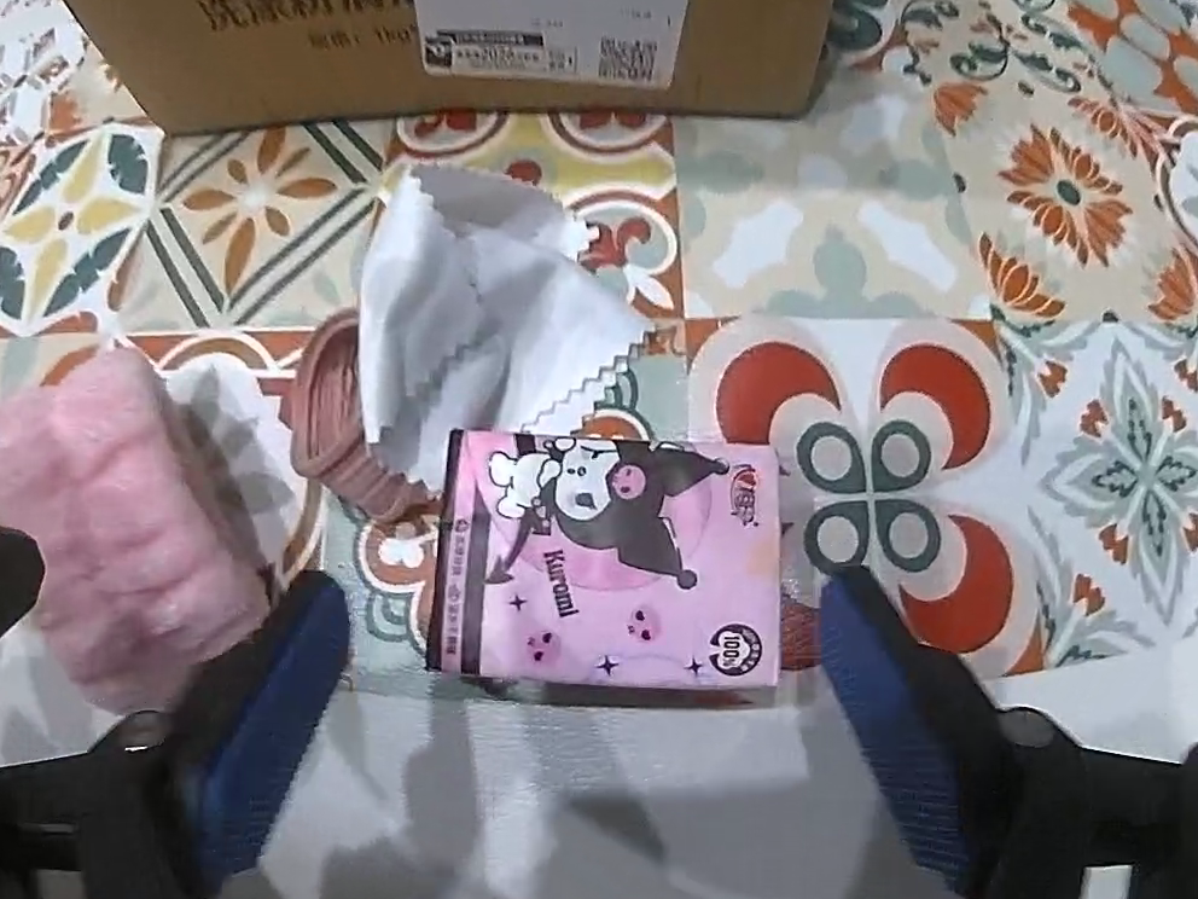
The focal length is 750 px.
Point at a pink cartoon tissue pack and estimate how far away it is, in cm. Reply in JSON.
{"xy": [586, 560], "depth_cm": 14.5}
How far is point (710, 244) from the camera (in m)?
0.206
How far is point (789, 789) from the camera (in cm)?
14.8
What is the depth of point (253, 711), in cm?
7.8
